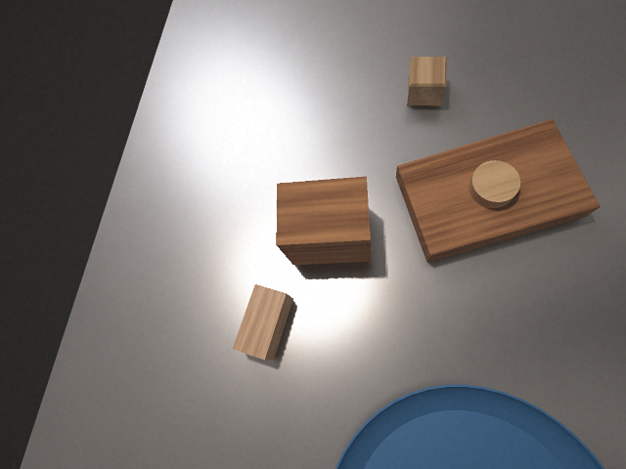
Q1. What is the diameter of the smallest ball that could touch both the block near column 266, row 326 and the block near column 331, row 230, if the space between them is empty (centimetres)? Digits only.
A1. 2.4

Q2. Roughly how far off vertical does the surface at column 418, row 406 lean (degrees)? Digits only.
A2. 60

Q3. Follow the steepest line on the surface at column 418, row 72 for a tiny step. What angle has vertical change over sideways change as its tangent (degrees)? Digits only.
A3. 0

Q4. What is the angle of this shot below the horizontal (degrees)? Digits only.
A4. 71

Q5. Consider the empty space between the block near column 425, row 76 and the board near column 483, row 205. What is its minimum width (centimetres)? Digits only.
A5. 4.7

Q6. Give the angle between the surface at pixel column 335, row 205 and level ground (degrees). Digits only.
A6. 0

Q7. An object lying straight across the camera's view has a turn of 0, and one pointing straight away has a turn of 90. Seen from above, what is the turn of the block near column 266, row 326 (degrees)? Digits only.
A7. 73

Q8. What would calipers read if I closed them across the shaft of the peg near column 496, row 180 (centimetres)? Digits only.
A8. 3.0

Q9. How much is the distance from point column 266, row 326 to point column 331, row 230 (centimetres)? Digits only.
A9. 7.9

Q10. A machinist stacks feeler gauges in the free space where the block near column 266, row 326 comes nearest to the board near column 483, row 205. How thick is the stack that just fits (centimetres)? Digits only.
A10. 10.0

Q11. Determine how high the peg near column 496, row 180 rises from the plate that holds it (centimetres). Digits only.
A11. 1.1

